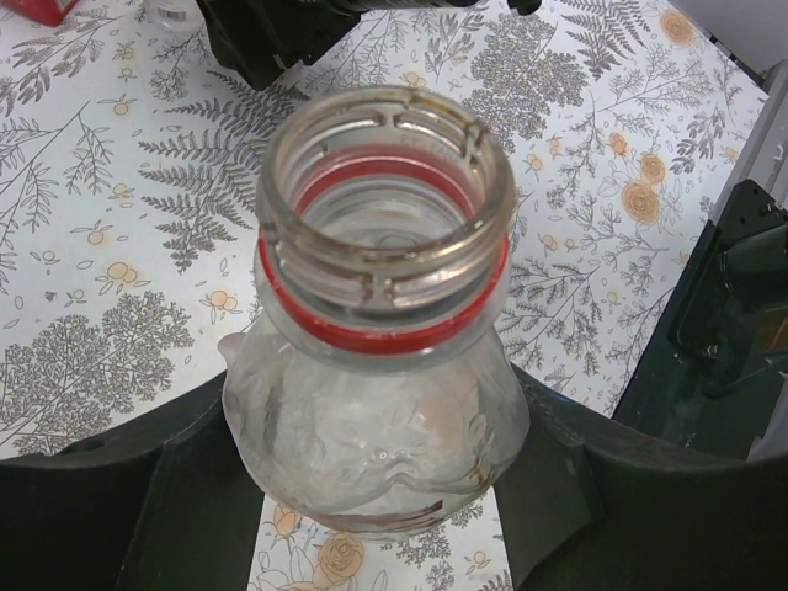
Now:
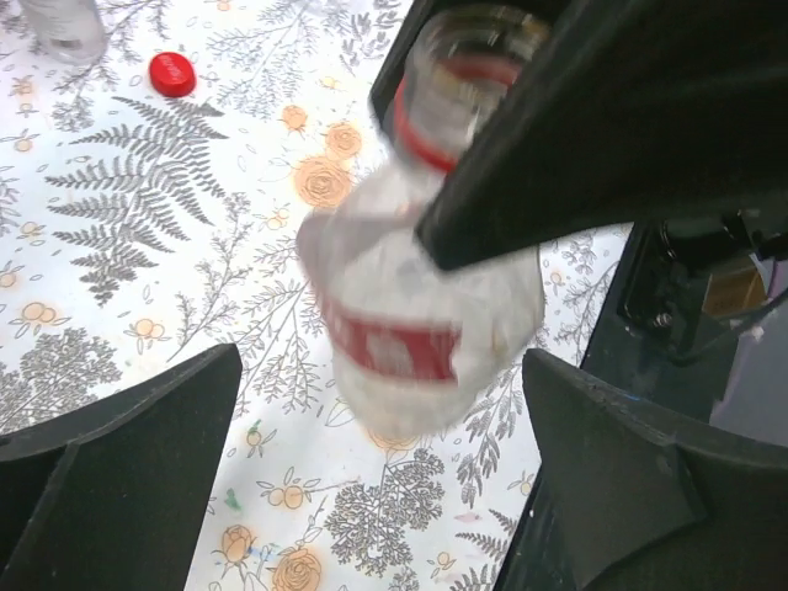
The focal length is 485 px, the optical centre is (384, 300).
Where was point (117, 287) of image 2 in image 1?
[196, 256]
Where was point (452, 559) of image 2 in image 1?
[487, 559]
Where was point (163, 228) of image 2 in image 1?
[244, 204]
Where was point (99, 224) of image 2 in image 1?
[184, 193]
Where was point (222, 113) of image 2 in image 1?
[309, 98]
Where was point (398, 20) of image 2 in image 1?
[484, 24]
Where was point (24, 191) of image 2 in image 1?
[117, 153]
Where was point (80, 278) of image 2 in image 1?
[163, 244]
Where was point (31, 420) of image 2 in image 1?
[107, 375]
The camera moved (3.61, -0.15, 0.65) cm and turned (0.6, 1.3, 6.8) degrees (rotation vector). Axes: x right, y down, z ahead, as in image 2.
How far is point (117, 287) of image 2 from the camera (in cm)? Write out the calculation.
In image 1: (196, 256)
Lens distortion: small
Without the rotation = (196, 256) rotated by (-0.6, -1.3, -6.8) degrees = (180, 284)
Shift in x = 180 − 117 = 63 px
Pixels from centre = 180 − 384 = -204 px
Depth = (focal length × move right − pixels from centre × move ahead) ÷ shift = (485 × 3.61 − (-204) × 0.65) ÷ 63 = (1750.85 − (-132.6)) ÷ 63 = 1883.45 ÷ 63 = 29.9 cm
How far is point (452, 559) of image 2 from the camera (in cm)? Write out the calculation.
In image 1: (487, 559)
Lens distortion: small
Without the rotation = (487, 559) rotated by (-0.6, -1.3, -6.8) degrees = (506, 551)
Shift in x = 506 − 452 = 54 px
Pixels from centre = 506 − 384 = 122 px
Depth = (focal length × move right − pixels from centre × move ahead) ÷ shift = (485 × 3.61 − 122 × 0.65) ÷ 54 = (1750.85 − 79.3) ÷ 54 = 1671.55 ÷ 54 = 31.0 cm
